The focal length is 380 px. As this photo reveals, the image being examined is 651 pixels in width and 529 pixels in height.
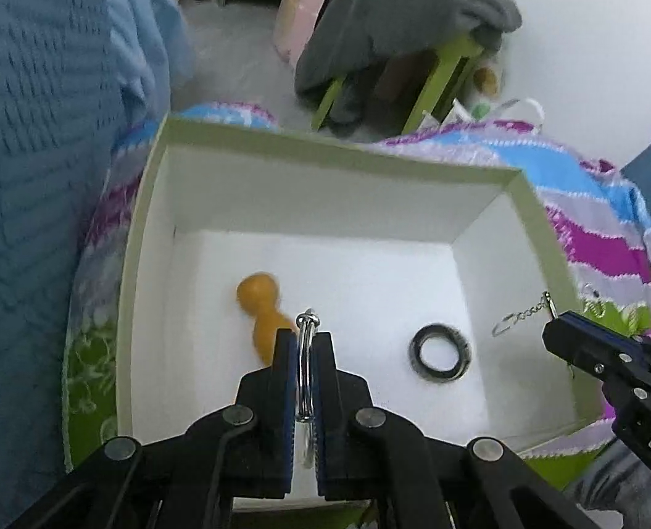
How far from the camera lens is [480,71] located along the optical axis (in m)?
0.818

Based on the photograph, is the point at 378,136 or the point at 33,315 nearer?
the point at 33,315

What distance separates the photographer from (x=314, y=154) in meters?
0.204

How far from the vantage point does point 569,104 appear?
2.171ft

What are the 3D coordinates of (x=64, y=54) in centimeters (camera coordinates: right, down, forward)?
(-13.2, -10.6, 13.8)

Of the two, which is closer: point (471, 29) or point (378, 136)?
point (471, 29)

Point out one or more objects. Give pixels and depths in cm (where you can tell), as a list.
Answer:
- dark ring [440, 351]
- orange gourd-shaped bead [262, 308]: 24.5 cm
- white box [329, 149]: 20.1 cm
- short chain [522, 315]

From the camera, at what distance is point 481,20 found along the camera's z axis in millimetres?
571

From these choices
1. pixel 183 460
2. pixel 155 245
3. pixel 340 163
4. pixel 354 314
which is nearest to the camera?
pixel 183 460

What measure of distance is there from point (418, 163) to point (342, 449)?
0.178 metres

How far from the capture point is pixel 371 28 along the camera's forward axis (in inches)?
26.32

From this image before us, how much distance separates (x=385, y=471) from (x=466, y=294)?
265mm

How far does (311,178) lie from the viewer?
0.732 ft

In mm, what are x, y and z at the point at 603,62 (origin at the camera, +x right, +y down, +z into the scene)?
(584, -400, 543)

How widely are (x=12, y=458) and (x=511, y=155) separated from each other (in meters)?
0.557

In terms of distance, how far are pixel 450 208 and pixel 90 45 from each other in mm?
267

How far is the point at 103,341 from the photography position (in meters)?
0.135

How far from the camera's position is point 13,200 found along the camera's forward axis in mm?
113
